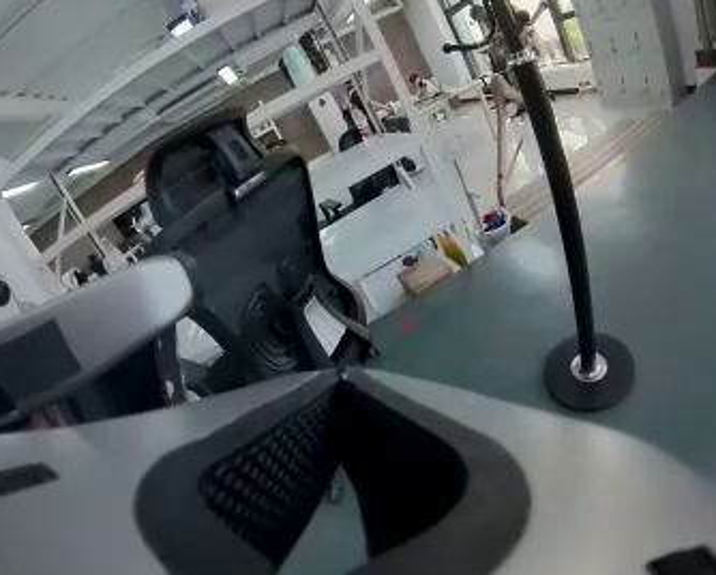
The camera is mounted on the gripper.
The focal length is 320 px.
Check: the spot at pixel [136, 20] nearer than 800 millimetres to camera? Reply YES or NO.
NO
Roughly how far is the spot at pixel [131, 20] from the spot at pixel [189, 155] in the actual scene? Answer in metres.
2.95 metres
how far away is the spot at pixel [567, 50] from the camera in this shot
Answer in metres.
3.27 metres
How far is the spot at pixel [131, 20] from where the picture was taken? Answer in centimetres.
186 centimetres
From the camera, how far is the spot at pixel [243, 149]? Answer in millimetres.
590 millimetres
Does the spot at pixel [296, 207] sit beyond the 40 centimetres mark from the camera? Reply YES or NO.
YES
